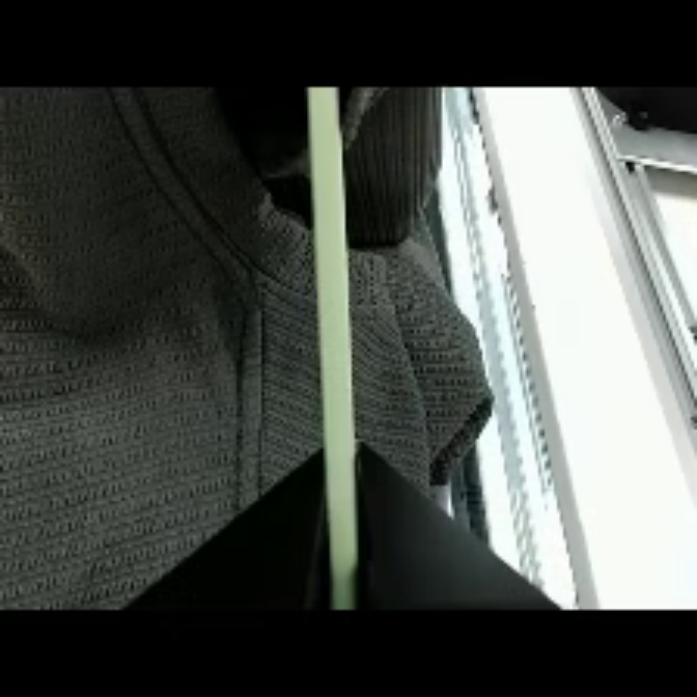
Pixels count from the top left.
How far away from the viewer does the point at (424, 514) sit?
8.3 cm.
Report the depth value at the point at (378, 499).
8.6 cm.
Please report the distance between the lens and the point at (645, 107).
48.1 cm.
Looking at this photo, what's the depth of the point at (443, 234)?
40.3 cm.
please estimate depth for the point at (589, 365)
36.7 cm.
